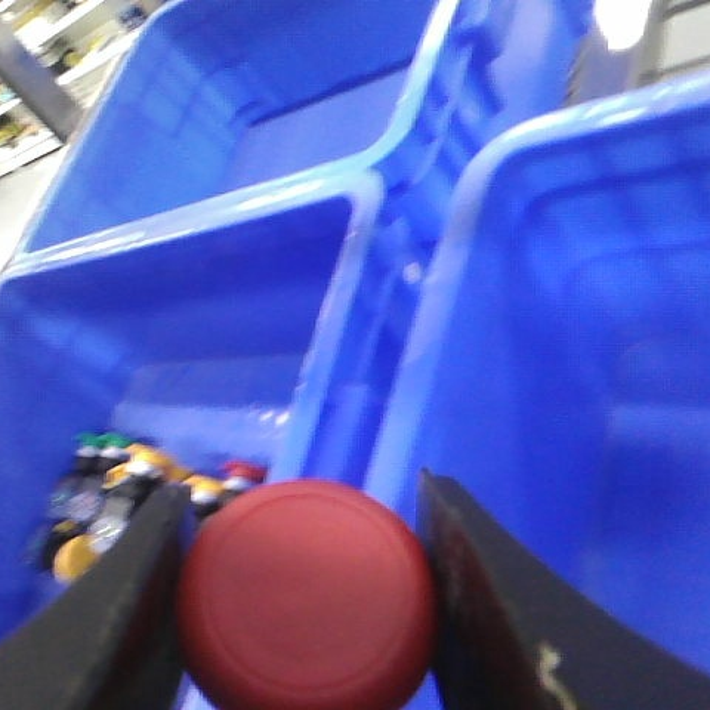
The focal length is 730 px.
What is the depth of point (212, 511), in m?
0.52
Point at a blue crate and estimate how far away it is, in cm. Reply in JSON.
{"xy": [234, 95], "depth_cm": 82.1}
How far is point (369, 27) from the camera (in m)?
0.69
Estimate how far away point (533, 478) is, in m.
0.33
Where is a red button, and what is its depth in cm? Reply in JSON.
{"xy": [306, 605], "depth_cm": 10.1}
